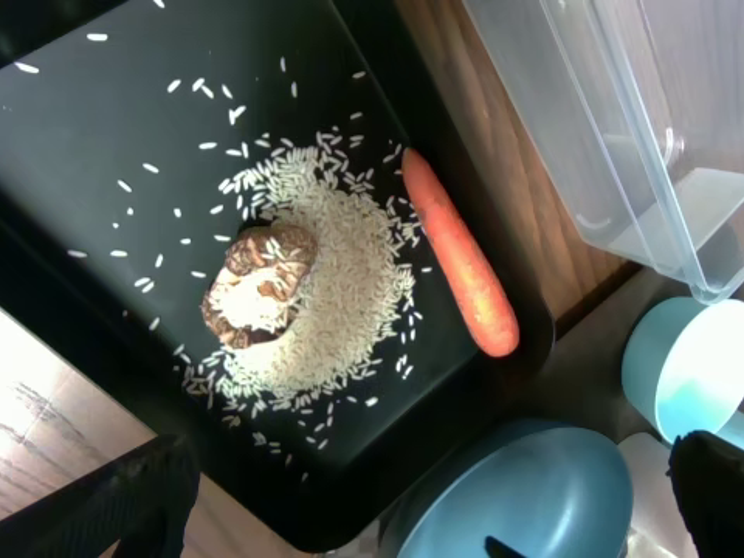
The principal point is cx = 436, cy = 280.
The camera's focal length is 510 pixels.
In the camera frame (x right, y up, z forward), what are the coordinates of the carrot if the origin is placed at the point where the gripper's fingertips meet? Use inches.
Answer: [0.9, 1.1, 7.5]
